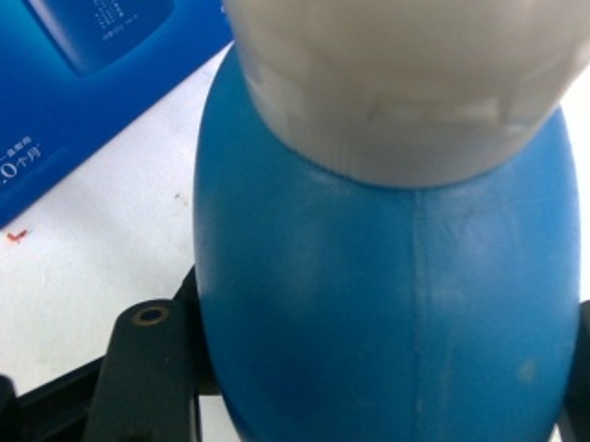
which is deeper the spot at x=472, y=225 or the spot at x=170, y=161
The spot at x=170, y=161.
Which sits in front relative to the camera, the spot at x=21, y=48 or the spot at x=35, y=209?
The spot at x=21, y=48.
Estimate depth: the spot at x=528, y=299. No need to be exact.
Approx. 6 cm.
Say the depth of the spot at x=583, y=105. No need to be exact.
Approx. 24 cm.
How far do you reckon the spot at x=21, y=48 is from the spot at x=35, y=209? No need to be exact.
Approx. 9 cm.
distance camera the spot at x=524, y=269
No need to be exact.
Approx. 6 cm.
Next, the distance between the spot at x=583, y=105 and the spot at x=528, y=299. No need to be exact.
Approx. 25 cm.
